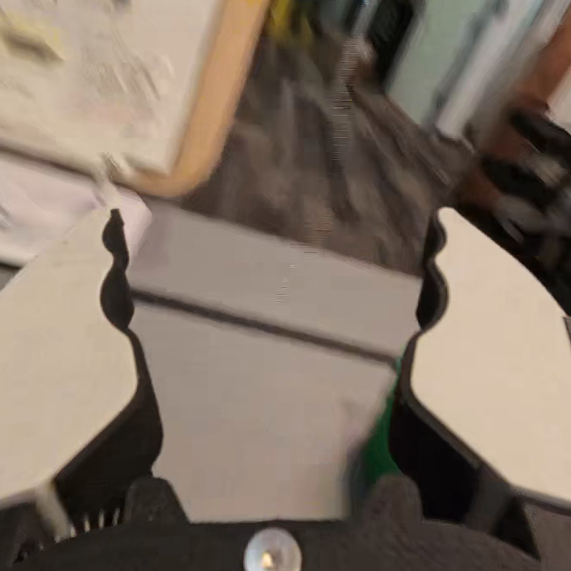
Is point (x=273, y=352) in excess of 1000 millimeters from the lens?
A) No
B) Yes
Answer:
A
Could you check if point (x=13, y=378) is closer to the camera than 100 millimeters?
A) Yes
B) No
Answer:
A
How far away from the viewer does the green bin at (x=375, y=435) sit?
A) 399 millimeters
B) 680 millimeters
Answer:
A
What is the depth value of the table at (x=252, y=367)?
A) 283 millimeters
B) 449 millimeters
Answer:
B
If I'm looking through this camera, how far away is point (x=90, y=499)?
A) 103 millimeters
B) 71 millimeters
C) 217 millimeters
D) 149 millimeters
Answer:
B
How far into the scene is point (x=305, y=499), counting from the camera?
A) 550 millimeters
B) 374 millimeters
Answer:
B
